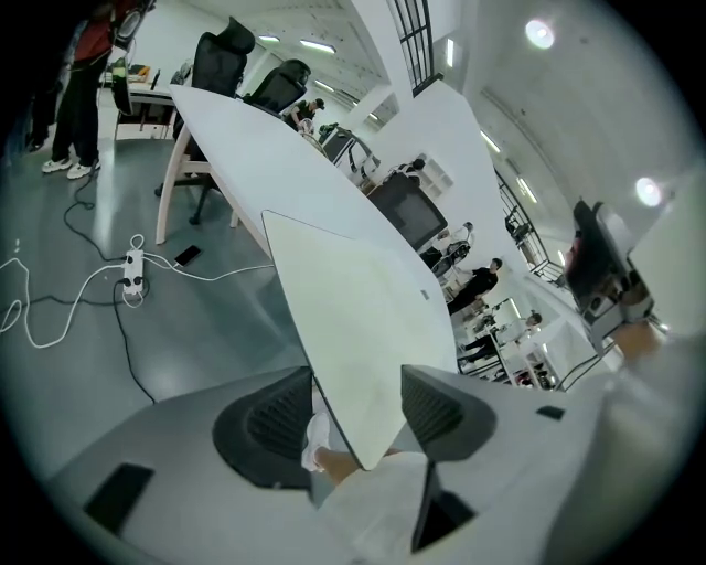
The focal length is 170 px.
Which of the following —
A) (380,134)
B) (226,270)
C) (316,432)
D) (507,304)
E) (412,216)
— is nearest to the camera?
(316,432)

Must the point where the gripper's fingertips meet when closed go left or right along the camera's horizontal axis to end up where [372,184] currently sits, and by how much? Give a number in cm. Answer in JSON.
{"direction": "right", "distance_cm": 38.8}

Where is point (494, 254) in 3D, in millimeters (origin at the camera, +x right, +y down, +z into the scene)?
(3262, -669, 3135)

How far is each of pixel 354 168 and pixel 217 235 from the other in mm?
2593

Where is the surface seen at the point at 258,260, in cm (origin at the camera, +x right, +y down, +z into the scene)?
(-64.0, -14.9, 101.8)

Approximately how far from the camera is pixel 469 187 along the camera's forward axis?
2.79 meters

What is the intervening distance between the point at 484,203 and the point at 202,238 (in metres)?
4.48

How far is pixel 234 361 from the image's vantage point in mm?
633

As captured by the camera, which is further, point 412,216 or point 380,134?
point 380,134

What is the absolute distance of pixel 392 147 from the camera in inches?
120.40

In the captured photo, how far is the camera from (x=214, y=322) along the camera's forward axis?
0.65 metres

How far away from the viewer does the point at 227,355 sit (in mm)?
624

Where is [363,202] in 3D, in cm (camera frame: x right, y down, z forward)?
(3.5, -30.1, 58.0)

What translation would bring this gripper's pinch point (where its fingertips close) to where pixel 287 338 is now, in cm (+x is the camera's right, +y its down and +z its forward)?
(-38.6, 26.0, 76.6)

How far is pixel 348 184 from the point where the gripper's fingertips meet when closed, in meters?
0.65

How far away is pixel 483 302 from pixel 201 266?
251.12 inches

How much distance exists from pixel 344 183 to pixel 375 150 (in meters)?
3.80

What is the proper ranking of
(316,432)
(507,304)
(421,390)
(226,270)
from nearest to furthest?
(421,390) < (316,432) < (226,270) < (507,304)

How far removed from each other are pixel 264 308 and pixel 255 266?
0.30m

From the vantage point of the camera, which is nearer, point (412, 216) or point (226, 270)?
point (226, 270)

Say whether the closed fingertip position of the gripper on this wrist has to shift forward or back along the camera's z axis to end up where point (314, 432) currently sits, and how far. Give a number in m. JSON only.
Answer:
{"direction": "forward", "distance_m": 0.470}

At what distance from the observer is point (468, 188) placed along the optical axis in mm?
2806

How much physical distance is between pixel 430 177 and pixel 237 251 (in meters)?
3.72

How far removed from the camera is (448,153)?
2686 mm

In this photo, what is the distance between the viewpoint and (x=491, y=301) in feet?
14.61

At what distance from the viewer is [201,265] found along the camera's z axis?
28.68 inches

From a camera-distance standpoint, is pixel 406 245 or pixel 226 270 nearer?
pixel 406 245
